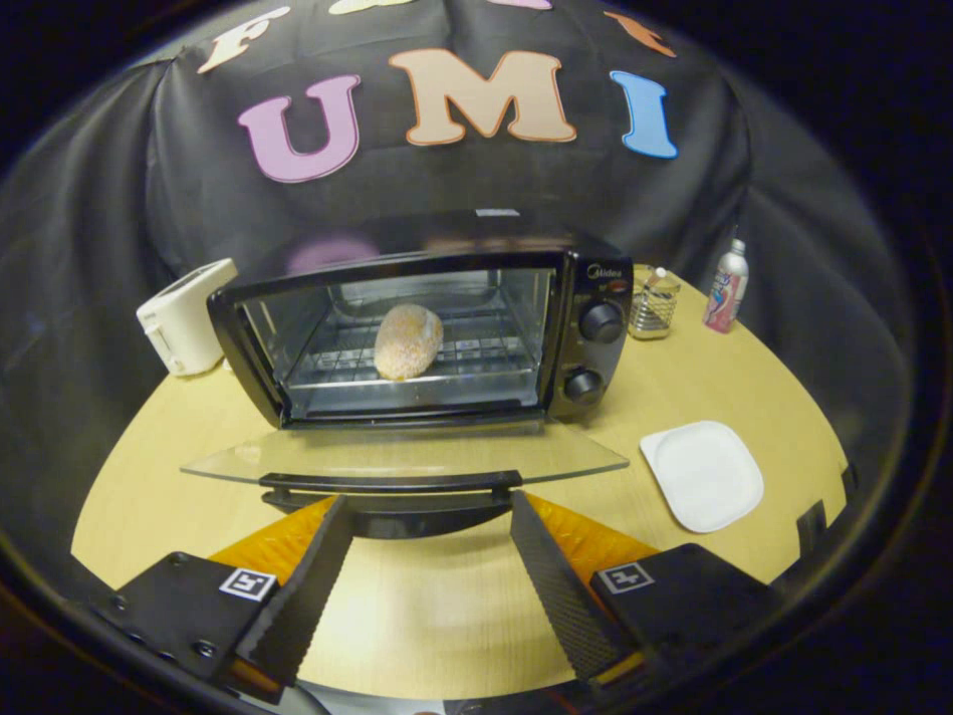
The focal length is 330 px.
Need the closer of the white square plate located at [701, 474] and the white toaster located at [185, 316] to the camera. Closer: the white square plate
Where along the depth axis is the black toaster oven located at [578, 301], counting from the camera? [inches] It's about 9.0in away.
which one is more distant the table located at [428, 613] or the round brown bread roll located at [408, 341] The more distant is the round brown bread roll.
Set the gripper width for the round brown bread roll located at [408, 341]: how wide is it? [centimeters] Around 6.0cm, I'd say.
